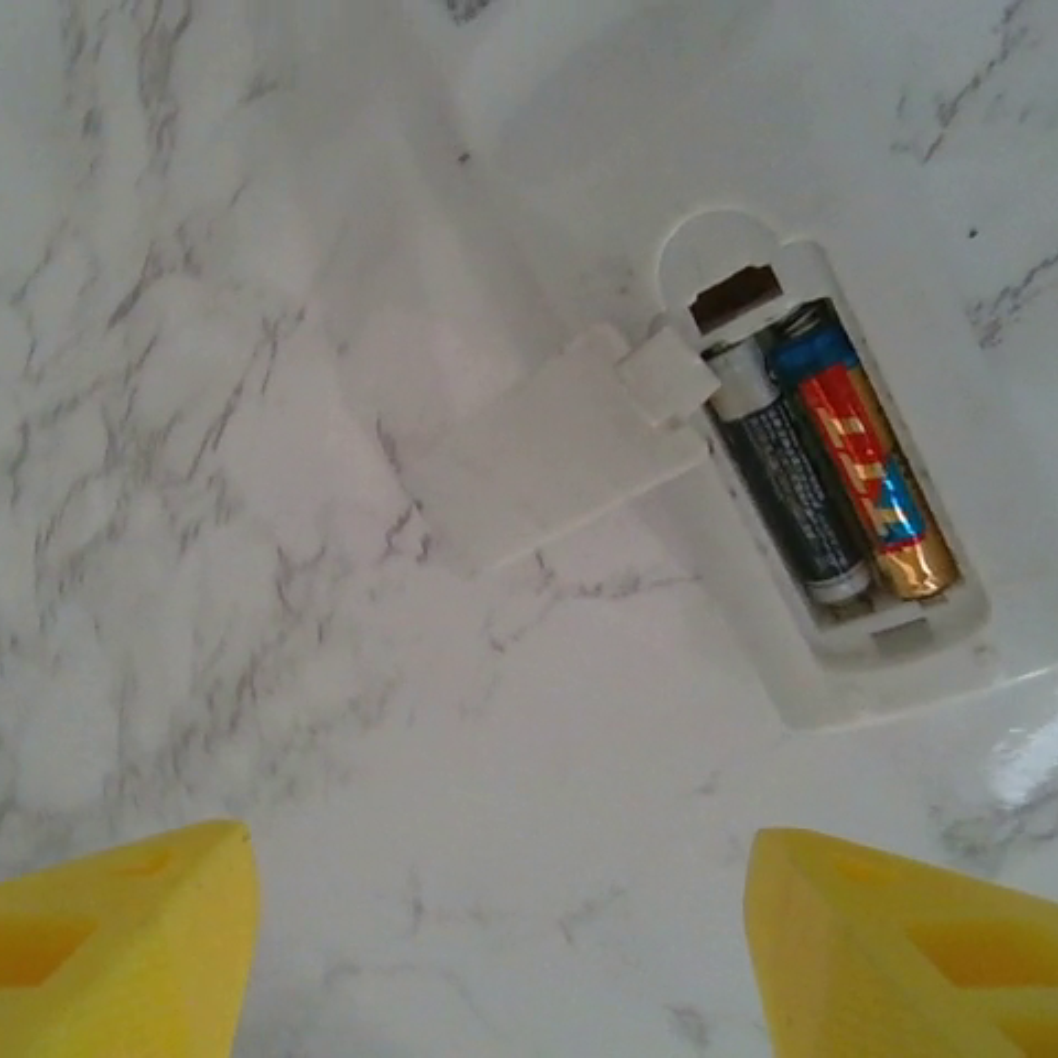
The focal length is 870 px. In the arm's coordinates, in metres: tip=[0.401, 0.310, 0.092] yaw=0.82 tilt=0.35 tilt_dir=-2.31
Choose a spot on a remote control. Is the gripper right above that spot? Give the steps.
Remote control: pixel (873, 662)
Going straight down, the gripper lands at: (648, 566)
Error right in the image: about 0.038 m
Error up in the image: about 0.001 m
Image right, in the arm's axes = (cos(yaw), sin(yaw)) = (cos(0.82), sin(0.82)) = (0.682, 0.731)
Image up, in the arm's axes = (-sin(yaw), cos(yaw)) = (-0.731, 0.682)
Move = error right * image right + error up * image up = 0.038 * (0.682, 0.731) + 0.001 * (-0.731, 0.682) = (0.025, 0.028) m
Goal = tip + move = (0.401, 0.310) + (0.025, 0.028) = (0.426, 0.338) m
Length of the move = sqrt(0.025^2 + 0.028^2) = 0.038 m
Lined up (within 0.02 m)? 0.038 >= 0.02, so no
